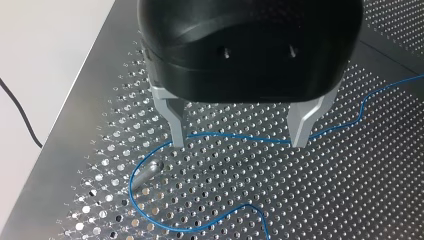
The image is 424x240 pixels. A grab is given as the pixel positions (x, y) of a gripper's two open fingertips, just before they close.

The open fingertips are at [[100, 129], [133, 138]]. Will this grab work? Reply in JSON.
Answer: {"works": false, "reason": "misses"}

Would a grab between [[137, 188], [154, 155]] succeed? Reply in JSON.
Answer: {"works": true}

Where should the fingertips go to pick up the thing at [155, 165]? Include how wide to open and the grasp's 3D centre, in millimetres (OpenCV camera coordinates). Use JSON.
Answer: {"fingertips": [[128, 152], [174, 175]], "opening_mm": 48, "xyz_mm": [-58, 32, 281]}

